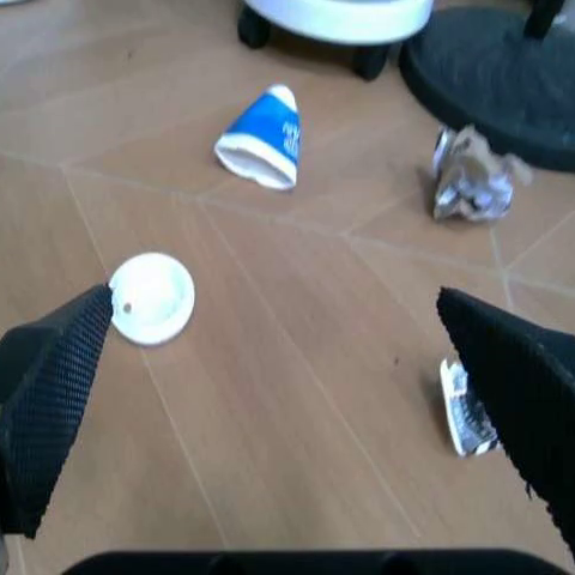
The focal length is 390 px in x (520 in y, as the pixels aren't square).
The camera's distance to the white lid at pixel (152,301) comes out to 0.438 meters.
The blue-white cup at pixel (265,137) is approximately 0.120 meters in width.
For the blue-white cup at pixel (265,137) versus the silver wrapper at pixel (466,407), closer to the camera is the silver wrapper.
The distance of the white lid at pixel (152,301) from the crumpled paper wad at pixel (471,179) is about 0.412 meters.
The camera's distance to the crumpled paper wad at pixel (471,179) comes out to 0.490 meters.
